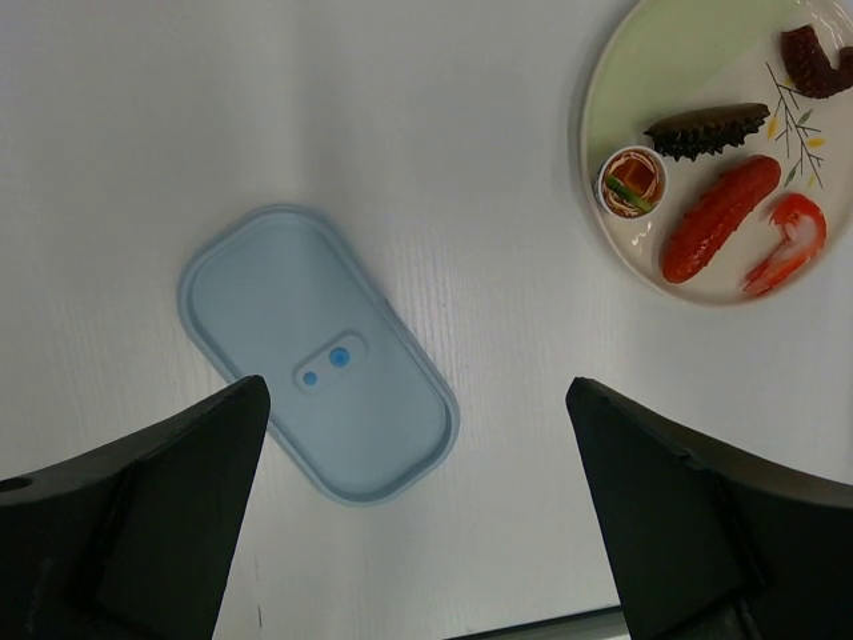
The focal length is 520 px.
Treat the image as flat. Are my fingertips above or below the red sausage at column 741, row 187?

Below.

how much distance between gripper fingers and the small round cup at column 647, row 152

22.7 cm.

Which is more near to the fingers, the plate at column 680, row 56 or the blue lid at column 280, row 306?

The blue lid.

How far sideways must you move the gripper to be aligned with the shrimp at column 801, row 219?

24.6 cm to the right.

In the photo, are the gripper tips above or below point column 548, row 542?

Above.

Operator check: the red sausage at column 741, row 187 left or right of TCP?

Right.

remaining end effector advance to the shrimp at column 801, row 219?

19.1 cm.

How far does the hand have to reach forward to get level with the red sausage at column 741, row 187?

18.0 cm.

